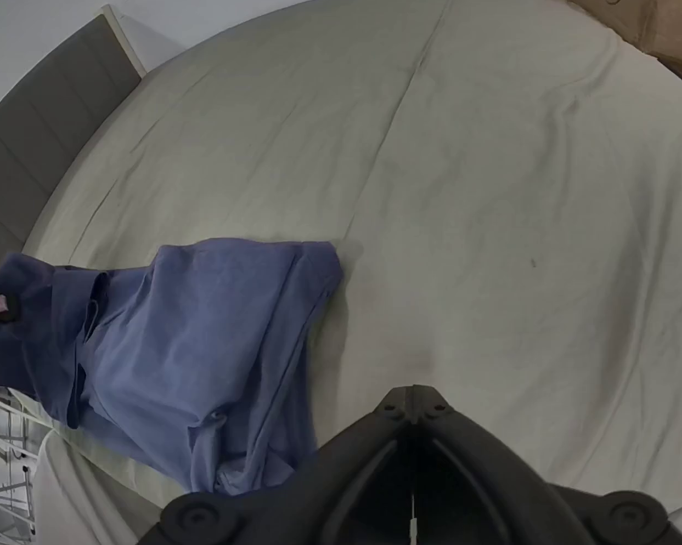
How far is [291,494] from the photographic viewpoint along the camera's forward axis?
0.054m

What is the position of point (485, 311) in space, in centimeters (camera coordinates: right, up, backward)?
(8.6, -2.5, -17.3)

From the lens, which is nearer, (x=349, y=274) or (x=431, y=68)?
(x=349, y=274)

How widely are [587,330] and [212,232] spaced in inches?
12.22

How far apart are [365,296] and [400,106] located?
0.215m

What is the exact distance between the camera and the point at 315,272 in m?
0.204

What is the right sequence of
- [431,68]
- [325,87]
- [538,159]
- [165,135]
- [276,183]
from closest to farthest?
1. [538,159]
2. [276,183]
3. [431,68]
4. [325,87]
5. [165,135]

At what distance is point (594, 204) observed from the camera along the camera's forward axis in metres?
0.178

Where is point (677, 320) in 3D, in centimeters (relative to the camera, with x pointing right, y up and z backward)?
(21.8, -3.6, -11.9)

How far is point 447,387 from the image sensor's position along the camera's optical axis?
160mm

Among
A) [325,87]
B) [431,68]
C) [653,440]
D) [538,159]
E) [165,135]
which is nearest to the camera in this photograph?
[653,440]

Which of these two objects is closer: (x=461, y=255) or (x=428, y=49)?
(x=461, y=255)

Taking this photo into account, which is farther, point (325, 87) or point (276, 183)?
point (325, 87)

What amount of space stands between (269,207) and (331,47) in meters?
0.358

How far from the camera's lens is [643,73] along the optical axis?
233 mm

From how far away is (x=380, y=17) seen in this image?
476mm

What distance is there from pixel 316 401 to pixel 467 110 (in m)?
0.288

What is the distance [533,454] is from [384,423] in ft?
0.372

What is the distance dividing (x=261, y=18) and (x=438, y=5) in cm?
59.9

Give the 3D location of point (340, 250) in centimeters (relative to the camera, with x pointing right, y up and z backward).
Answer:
(-0.1, 1.6, -22.6)

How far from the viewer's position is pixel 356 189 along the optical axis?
250 mm

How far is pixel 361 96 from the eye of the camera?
0.322 metres

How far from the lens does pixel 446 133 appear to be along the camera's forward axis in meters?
0.254
